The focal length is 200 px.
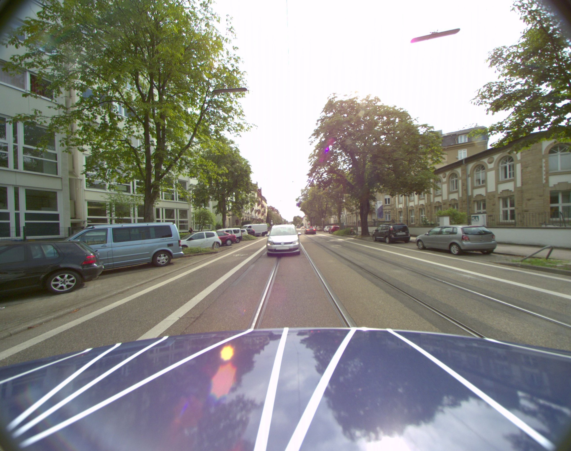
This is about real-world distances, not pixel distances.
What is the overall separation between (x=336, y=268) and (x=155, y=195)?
10667mm

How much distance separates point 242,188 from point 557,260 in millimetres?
23038

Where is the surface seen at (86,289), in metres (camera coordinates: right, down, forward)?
(-6.26, 1.91, 6.27)

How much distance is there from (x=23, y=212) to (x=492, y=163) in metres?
34.8

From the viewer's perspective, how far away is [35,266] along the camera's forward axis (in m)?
5.80

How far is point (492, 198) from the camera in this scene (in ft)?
61.0

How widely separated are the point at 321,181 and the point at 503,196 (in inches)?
701

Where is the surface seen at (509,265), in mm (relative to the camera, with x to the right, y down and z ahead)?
(8425, 1414, 7574)

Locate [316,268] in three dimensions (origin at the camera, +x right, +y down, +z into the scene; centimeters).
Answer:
(114, 158, 780)

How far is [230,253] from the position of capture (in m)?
13.9

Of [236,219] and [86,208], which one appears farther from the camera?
[236,219]

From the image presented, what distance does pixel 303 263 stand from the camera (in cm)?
882

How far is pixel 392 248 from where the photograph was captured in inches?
549

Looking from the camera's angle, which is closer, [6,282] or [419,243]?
[6,282]

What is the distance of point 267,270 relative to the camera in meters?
7.81

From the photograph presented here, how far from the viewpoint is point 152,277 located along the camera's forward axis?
7.42m

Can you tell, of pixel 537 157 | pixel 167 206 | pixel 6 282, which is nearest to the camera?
pixel 6 282

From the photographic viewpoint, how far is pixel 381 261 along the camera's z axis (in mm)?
8816

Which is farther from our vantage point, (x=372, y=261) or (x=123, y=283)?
(x=372, y=261)

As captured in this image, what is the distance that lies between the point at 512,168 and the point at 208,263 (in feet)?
83.9

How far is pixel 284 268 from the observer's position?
7.96 m

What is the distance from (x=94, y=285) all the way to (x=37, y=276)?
1.60 meters

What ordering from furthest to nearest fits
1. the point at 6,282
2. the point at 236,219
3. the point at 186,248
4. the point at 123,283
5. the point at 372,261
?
1. the point at 236,219
2. the point at 186,248
3. the point at 372,261
4. the point at 123,283
5. the point at 6,282
